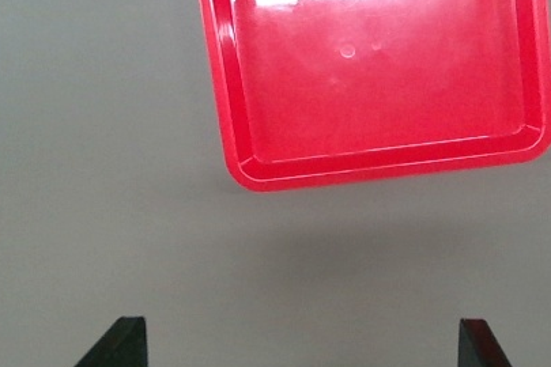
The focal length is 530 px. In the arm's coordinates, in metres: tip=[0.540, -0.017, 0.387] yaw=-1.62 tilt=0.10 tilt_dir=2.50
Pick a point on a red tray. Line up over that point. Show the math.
Red tray: at (380, 40)
Going straight down, the gripper lands at: (348, 126)
Gap right in the picture ≈ 0.033 m
Gap up in the picture ≈ 0.089 m
Picture right, in the arm's axes = (cos(yaw), sin(yaw)) = (cos(-1.62), sin(-1.62)) = (-0.049, -0.999)
Picture up, in the arm's axes = (-sin(yaw), cos(yaw)) = (0.999, -0.049)
Move = gap right × picture right + gap up × picture up = 0.033 × (-0.049, -0.999) + 0.089 × (0.999, -0.049) = (0.087, -0.037) m
Goal = tip + move = (0.540, -0.017) + (0.087, -0.037) = (0.627, -0.054) m
Distance to move = √(0.087² + (-0.037)²) = 0.095 m
Lined up before moving (within 0.02 m)? 0.095 ≥ 0.02, so no
